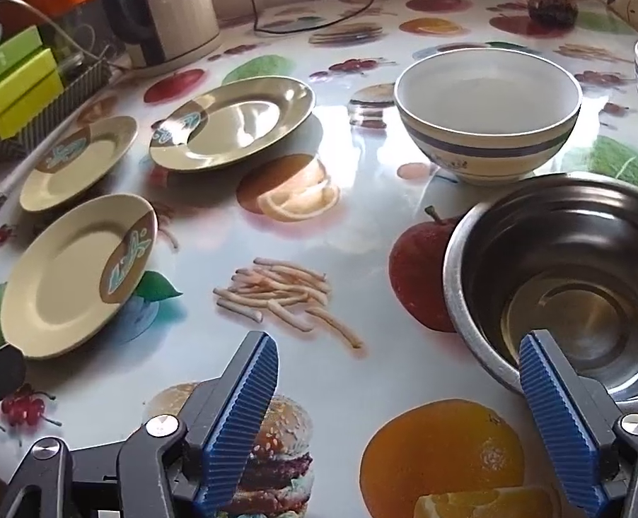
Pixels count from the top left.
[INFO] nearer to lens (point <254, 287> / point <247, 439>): Point <247, 439>
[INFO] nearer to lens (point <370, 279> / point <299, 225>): Point <370, 279>
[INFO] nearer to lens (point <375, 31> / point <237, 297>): Point <237, 297>
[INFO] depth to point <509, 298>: 190 mm
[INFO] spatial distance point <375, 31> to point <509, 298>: 418 mm
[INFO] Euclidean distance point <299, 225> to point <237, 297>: 61 mm
